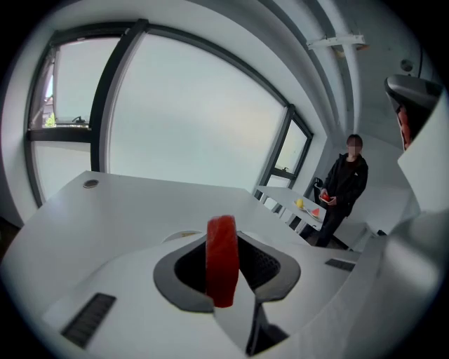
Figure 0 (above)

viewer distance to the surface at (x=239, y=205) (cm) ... 49.9
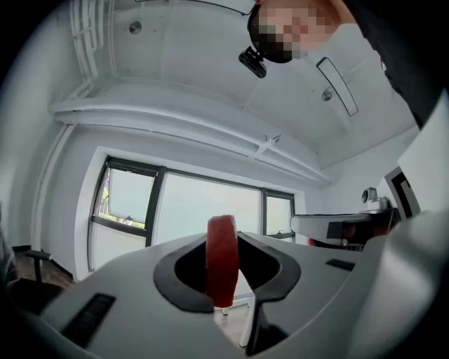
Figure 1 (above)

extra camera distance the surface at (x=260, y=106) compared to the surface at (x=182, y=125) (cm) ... 76.1
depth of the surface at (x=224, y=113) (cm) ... 153.5
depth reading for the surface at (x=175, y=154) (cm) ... 116.4
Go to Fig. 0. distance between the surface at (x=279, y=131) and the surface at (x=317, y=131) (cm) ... 85.4
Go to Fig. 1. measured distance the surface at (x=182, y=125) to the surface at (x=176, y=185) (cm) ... 81.5
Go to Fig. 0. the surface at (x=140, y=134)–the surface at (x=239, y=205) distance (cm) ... 79.5
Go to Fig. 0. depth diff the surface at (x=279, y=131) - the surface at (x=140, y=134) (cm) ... 56.1
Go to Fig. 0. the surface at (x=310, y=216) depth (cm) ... 61.7
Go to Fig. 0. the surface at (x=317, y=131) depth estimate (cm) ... 130.6
